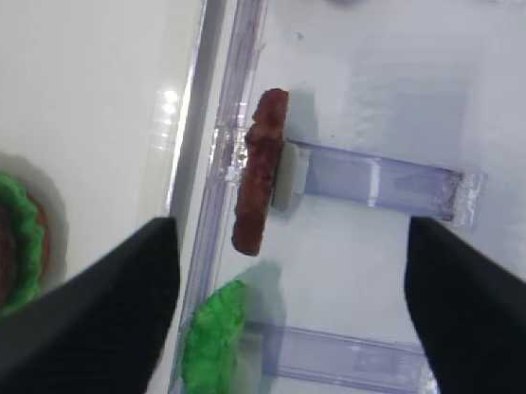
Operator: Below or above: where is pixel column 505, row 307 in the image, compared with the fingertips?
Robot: below
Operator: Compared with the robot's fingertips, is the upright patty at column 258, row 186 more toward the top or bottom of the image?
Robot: top
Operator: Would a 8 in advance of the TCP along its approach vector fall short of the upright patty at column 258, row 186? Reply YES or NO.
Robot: NO
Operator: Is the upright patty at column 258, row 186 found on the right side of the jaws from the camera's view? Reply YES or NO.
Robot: NO
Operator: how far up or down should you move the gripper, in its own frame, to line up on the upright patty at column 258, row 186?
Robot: down: 1.0 in
